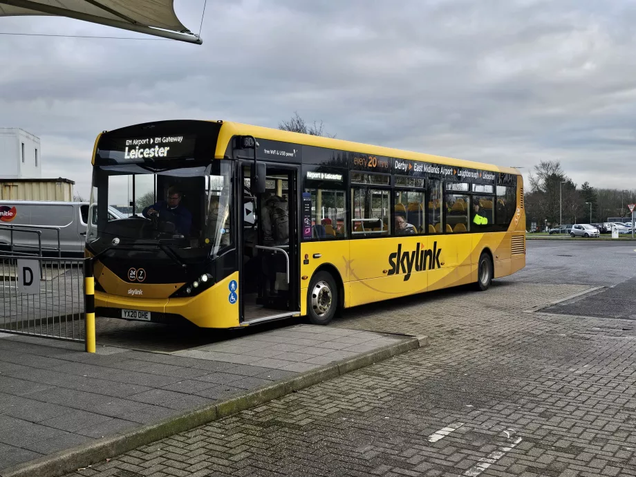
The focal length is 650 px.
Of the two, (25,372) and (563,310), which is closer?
(25,372)

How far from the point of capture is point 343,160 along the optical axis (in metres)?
11.7

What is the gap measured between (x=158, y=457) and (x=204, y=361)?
9.11 ft

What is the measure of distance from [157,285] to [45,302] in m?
1.62

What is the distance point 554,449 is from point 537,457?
25cm

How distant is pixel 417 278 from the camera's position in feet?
45.8

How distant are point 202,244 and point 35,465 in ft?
15.7

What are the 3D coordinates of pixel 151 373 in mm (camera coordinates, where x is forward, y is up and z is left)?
(7090, -1465, 1810)

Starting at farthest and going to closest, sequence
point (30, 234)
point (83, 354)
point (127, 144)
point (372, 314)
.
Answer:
point (30, 234) > point (372, 314) > point (127, 144) > point (83, 354)

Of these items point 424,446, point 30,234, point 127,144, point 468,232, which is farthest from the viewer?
point 30,234

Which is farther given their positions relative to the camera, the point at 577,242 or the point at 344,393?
the point at 577,242

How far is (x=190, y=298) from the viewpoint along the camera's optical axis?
29.1ft

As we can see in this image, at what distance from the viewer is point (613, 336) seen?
404 inches

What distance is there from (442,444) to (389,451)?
0.46 metres

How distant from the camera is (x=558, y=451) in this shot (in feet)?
16.4

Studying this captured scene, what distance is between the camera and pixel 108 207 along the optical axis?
9.88 metres

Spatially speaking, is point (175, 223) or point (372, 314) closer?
point (175, 223)

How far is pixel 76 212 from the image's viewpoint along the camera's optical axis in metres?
22.5

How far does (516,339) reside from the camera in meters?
10.0

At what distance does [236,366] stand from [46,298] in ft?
11.3

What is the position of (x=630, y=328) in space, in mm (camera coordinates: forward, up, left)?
(10992, -1516, -5257)

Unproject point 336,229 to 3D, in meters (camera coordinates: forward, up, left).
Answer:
(11.51, 0.16, -0.32)

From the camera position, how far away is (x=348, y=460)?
484 cm
